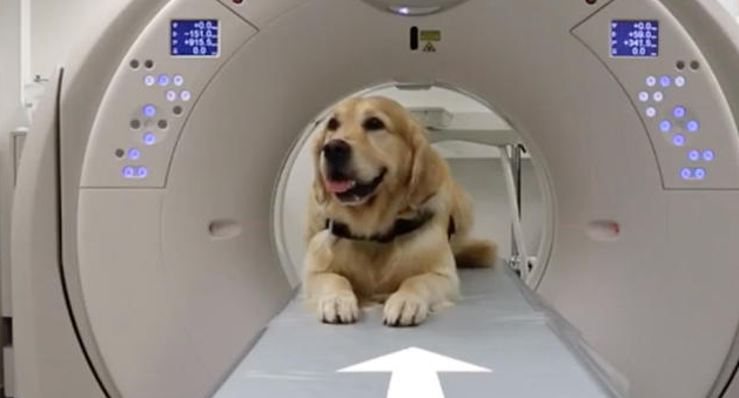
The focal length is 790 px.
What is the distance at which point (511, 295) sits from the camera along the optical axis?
56.0 inches

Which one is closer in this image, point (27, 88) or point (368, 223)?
point (368, 223)

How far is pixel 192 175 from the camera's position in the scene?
48.1 inches

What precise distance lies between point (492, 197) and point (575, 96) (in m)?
2.64

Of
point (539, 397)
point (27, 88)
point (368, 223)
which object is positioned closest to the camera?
point (539, 397)

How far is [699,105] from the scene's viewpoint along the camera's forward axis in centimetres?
113

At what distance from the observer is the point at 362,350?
1099mm

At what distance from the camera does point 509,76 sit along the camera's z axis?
4.08 feet

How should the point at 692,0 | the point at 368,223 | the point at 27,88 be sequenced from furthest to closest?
the point at 27,88
the point at 368,223
the point at 692,0

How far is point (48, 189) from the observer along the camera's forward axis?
1.18 metres

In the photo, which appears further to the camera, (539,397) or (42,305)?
(42,305)

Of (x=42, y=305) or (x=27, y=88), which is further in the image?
(x=27, y=88)

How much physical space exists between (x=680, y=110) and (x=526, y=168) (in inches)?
108

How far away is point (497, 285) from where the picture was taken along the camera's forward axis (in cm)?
154

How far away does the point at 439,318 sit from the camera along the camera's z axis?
4.16 ft

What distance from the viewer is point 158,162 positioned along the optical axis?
1.20 m

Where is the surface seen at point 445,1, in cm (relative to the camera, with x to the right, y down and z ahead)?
(12, -30, 120)

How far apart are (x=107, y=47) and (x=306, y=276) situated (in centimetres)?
52

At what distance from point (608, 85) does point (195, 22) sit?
623 millimetres

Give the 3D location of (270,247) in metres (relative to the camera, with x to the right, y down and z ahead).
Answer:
(-0.17, 0.08, 1.38)

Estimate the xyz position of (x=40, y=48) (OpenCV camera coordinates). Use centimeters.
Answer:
(-150, -69, 376)

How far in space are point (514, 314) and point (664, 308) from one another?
24cm

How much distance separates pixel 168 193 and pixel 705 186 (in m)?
0.79
